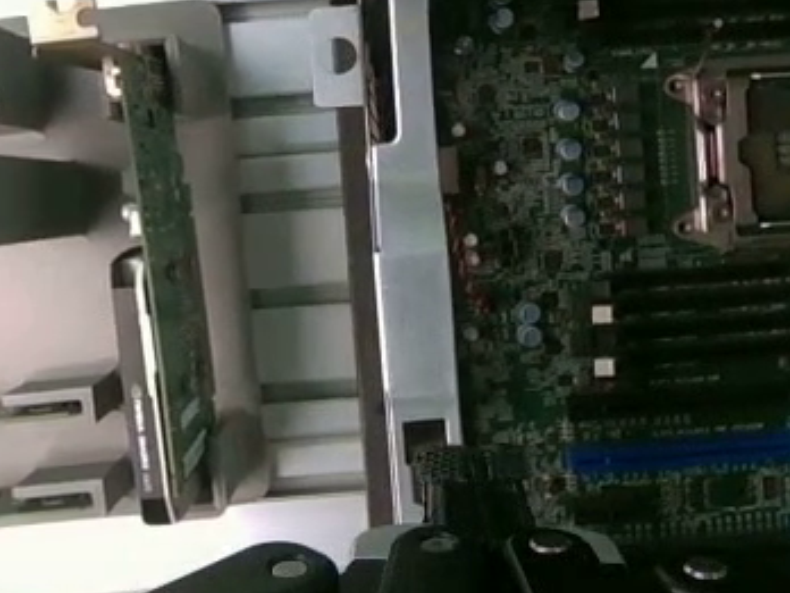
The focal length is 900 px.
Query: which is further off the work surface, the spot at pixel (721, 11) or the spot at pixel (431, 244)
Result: spot at pixel (431, 244)
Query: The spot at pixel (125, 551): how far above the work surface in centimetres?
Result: 0.0
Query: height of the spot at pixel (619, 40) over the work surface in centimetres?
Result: 1.7
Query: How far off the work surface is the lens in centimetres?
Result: 36.8
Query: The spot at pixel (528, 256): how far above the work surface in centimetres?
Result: 1.5
